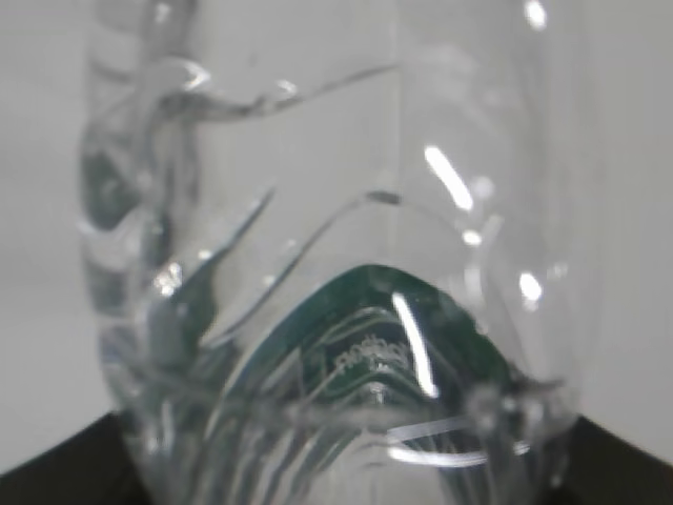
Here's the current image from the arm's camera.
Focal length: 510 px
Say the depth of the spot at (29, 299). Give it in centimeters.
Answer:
The spot at (29, 299) sits about 25.7 cm away.
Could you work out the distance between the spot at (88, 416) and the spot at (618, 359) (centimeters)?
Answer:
Best guess: 26.6 cm.
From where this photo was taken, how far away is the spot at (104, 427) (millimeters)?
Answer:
75 mm.
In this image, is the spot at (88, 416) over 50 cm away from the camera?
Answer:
No
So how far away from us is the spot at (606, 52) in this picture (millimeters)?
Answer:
318 mm, roughly.
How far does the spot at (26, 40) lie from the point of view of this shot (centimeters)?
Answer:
About 29.7 cm.
